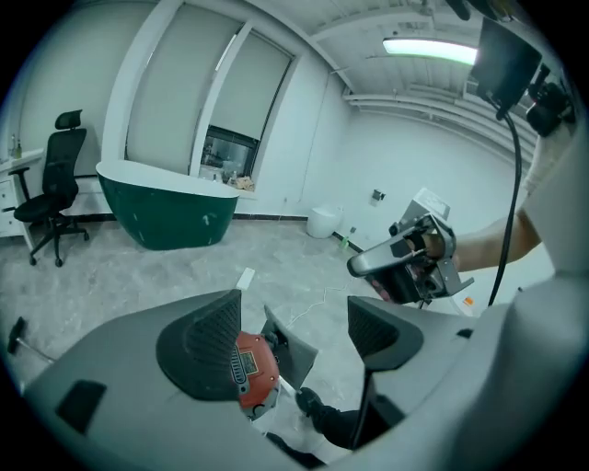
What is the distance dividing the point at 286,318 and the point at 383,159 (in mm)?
2611

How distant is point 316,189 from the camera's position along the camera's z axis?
2.622m

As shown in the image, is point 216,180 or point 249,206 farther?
point 249,206

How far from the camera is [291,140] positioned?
1832mm

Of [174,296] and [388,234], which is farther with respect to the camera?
[388,234]

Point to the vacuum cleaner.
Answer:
(254, 371)

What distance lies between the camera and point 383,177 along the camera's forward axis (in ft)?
6.490

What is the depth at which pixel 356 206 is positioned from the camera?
233.9cm

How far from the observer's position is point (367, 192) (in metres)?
2.188

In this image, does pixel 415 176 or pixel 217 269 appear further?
pixel 415 176

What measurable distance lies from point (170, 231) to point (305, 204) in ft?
7.196

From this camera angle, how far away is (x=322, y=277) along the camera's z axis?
142.8 cm

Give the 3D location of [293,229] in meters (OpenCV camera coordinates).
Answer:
(-0.029, -0.053, 2.303)

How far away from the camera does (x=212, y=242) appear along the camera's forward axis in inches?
48.65

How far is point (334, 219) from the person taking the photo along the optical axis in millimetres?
2241

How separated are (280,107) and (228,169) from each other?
1.102 m

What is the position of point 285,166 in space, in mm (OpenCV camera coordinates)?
(-139, -1026, 2009)

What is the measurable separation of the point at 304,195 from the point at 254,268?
5.759 ft
